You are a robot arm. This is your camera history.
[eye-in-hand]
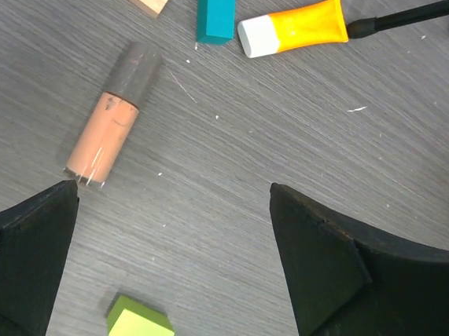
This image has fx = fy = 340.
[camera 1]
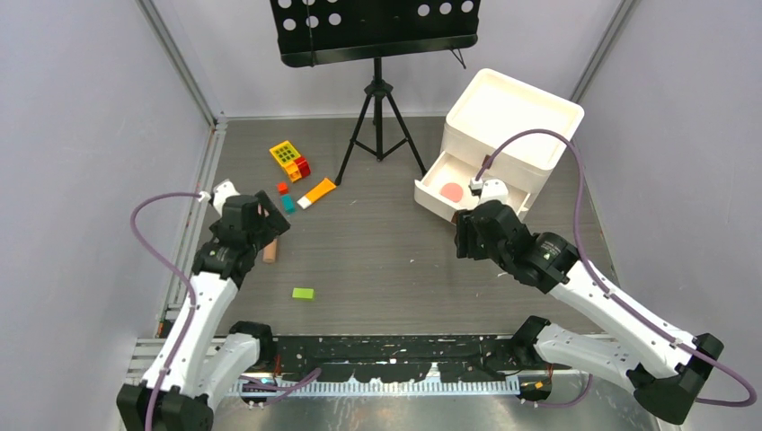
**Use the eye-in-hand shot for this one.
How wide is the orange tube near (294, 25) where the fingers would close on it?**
0.034 m

